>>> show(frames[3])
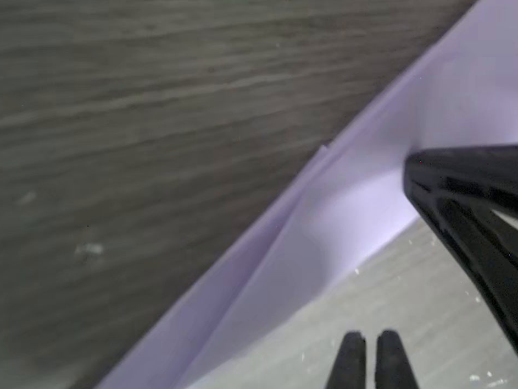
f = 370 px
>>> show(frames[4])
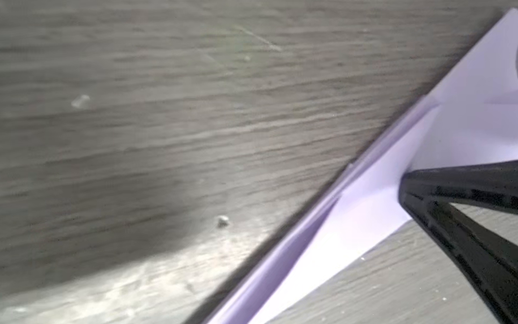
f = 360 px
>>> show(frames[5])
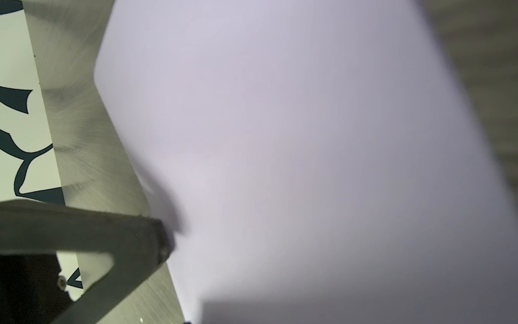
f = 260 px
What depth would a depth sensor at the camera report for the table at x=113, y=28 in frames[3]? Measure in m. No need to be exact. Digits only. 0.08
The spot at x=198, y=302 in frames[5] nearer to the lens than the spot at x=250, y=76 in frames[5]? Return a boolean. False
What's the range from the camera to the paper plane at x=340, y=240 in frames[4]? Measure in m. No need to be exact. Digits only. 0.15
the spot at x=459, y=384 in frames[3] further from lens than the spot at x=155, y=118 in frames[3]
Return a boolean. True
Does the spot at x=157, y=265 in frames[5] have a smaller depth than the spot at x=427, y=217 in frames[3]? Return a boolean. True
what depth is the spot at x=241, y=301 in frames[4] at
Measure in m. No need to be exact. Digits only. 0.13
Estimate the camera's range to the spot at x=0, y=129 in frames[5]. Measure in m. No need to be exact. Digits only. 0.40
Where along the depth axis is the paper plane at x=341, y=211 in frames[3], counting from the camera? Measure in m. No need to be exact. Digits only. 0.11
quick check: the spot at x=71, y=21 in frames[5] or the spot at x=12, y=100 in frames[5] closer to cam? spot at x=71, y=21 in frames[5]
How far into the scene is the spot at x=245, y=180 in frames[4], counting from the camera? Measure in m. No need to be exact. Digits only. 0.12
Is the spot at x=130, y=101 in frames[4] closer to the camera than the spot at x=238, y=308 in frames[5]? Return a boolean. False
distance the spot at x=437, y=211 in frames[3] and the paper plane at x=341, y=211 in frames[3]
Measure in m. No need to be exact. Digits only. 0.03
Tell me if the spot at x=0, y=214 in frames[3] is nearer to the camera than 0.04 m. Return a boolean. False
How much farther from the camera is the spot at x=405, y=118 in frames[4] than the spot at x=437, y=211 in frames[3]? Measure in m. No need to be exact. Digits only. 0.05
